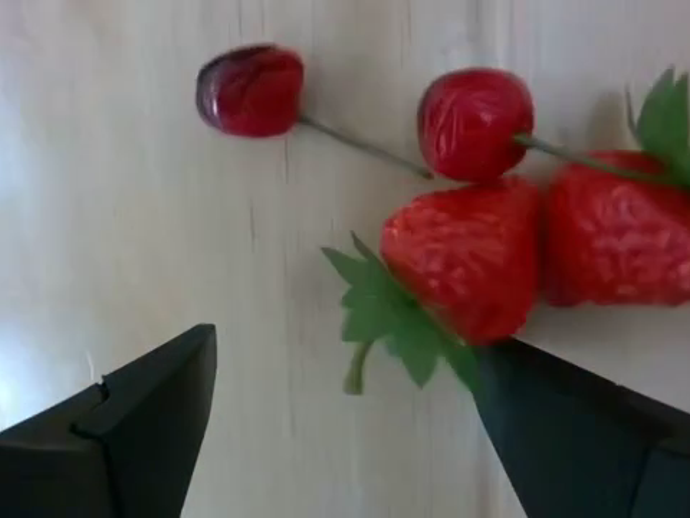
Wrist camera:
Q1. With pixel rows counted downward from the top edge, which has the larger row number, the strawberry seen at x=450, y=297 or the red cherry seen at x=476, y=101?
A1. the strawberry

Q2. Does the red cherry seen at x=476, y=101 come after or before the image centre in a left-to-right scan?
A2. after

